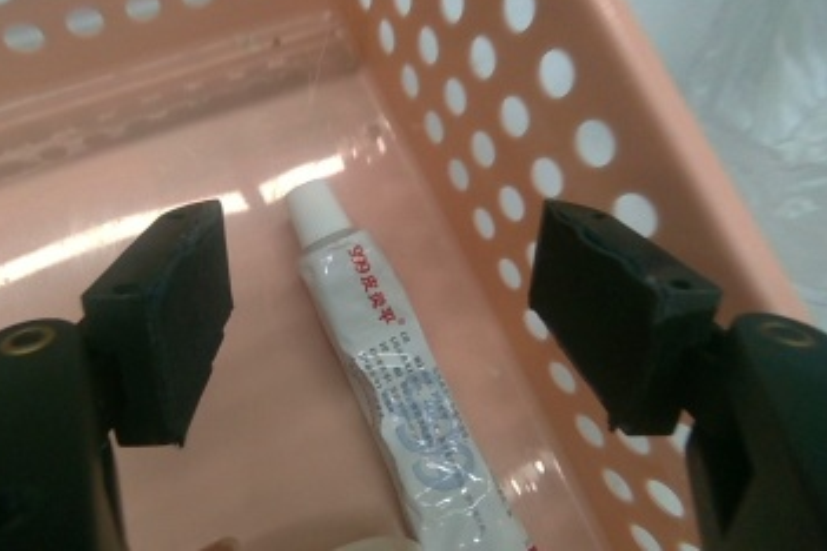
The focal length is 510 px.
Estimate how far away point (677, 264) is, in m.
0.074
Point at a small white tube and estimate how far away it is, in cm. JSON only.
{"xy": [392, 384], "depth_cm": 12.9}
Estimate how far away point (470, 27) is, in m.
0.112
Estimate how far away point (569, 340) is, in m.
0.089
